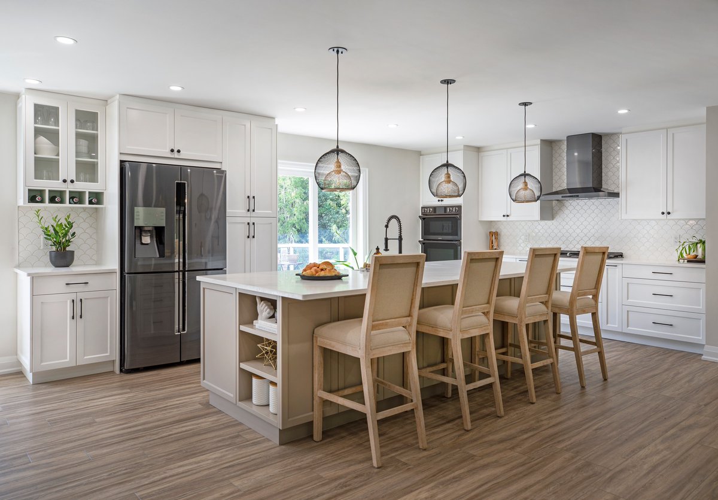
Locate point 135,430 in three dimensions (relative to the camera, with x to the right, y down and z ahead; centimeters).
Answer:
(-133, 108, 309)

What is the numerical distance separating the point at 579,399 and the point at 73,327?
13.0ft

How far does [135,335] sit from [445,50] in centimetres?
337

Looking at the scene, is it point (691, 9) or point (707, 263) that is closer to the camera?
point (691, 9)

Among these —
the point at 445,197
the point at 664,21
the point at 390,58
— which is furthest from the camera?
the point at 445,197

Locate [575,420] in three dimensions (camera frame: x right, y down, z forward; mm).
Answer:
(1354, 1064, 3248)

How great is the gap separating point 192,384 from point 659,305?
15.2 ft

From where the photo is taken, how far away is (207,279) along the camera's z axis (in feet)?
11.4

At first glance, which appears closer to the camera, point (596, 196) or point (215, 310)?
point (215, 310)

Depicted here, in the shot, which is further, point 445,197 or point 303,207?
point 303,207

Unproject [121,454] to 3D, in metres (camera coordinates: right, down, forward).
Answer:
(-1.27, 1.09, 2.77)

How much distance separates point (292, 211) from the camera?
645 centimetres

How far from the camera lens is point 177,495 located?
7.64 feet

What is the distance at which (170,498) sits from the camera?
2303mm

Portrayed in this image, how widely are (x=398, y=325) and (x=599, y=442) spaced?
1.32 m

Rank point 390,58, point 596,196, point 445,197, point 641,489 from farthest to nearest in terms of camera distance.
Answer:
1. point 596,196
2. point 445,197
3. point 390,58
4. point 641,489

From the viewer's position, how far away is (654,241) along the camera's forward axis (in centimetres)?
587

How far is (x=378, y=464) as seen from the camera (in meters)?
2.59

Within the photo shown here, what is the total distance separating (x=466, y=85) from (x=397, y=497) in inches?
124

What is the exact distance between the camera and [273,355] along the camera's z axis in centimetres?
311

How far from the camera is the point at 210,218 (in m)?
4.79

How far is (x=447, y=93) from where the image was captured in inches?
173

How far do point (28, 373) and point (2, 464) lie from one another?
1.76 meters
